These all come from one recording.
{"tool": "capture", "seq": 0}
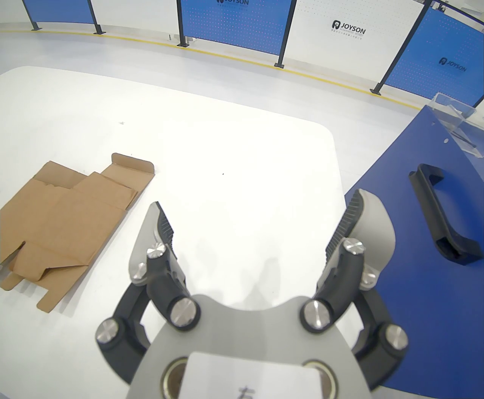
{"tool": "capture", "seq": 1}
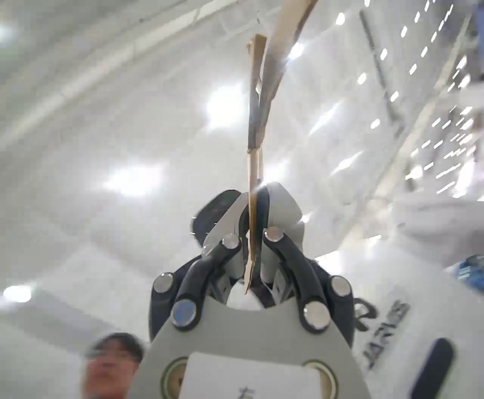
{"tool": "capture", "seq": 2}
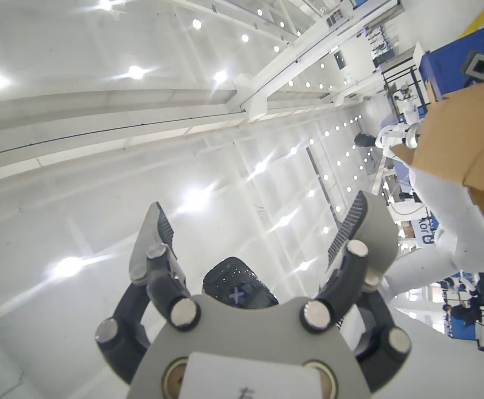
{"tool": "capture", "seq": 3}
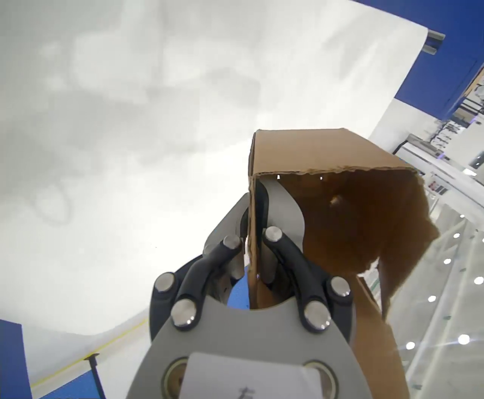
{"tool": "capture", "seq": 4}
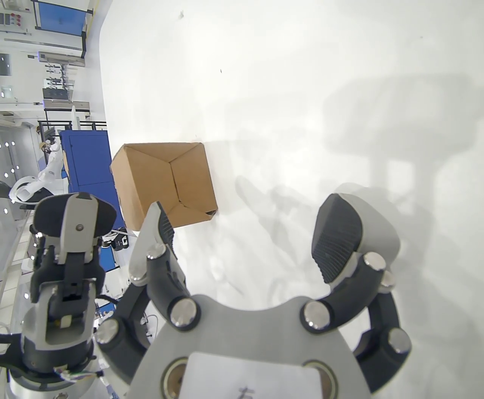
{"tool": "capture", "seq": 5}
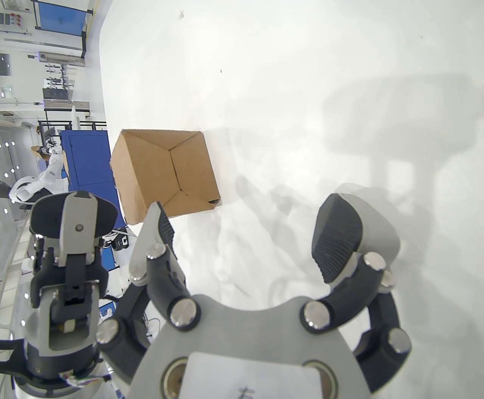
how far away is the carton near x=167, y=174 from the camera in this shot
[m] 0.17
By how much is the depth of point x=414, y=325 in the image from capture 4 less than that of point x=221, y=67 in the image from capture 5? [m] 0.07
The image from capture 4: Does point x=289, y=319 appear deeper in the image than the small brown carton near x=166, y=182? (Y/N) N.
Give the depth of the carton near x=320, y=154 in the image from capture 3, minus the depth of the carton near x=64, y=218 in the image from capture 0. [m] -0.12
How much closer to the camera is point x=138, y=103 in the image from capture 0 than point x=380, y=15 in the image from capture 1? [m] 3.38
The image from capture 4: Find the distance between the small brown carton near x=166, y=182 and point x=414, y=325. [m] 0.21
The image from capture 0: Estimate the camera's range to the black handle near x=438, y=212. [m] 0.20
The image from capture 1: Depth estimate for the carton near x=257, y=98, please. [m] 0.09
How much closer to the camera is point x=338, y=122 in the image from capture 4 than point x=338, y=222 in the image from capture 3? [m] 0.07
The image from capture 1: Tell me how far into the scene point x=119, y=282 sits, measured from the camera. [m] 3.70
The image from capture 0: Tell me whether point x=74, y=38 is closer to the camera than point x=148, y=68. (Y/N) N.
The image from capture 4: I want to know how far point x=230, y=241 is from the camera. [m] 0.21
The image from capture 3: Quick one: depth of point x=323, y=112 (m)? 0.36
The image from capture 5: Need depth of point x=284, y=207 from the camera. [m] 0.15
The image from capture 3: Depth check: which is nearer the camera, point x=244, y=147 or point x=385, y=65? point x=244, y=147
